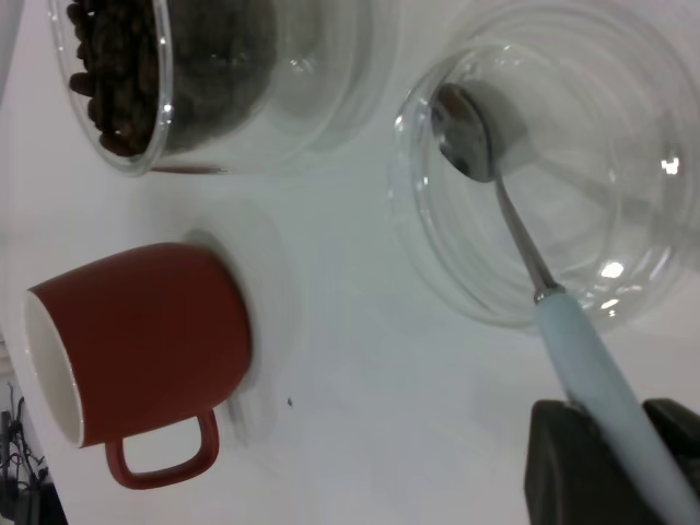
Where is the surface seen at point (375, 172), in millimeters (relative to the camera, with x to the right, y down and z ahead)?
(11, -35, 238)

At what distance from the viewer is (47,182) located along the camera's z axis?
55.0 centimetres

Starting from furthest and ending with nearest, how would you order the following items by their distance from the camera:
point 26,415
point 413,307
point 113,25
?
1. point 26,415
2. point 413,307
3. point 113,25

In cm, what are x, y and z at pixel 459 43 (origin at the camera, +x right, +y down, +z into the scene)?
(3.4, -6.6, 19.5)

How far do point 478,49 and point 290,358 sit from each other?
0.177 meters

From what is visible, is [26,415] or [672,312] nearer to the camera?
[672,312]

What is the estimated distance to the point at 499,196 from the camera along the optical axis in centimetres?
19.6

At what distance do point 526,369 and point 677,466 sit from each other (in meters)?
0.099

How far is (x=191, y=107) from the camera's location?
0.196 metres

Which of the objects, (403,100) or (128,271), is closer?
(403,100)

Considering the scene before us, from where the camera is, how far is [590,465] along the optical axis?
0.325 feet

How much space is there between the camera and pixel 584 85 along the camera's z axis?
0.555ft

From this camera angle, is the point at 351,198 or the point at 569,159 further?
the point at 351,198

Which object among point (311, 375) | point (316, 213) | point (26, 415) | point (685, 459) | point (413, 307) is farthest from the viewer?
point (26, 415)

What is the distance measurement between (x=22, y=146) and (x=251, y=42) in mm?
455

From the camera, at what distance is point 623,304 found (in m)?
0.176

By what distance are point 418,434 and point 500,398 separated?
0.049 m

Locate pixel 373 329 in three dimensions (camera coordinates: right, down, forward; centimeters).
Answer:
(1.1, 2.4, 26.2)

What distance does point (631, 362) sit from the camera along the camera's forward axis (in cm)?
17.9

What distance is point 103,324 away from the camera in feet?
0.969

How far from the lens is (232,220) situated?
0.327 meters

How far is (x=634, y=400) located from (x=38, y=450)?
1.380 meters

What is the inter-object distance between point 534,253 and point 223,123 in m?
0.104
